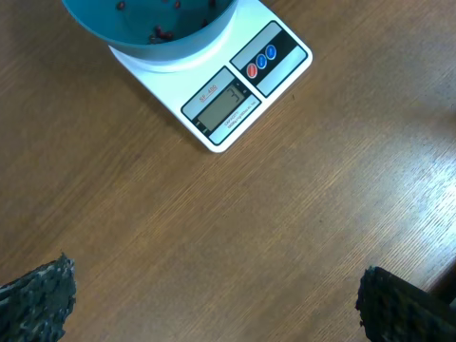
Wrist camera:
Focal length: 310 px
Find the gripper displacement, left-right and up-down in the camera view, that aligns it with the scale seen at <218, 86>.
left: 0.4 cm, up: 0.9 cm

From this vantage point, how far off is the scale seen at <218, 86>?
(A) 32.5 cm (B) 10.4 cm (C) 15.2 cm (D) 22.2 cm
(A) 32.5 cm

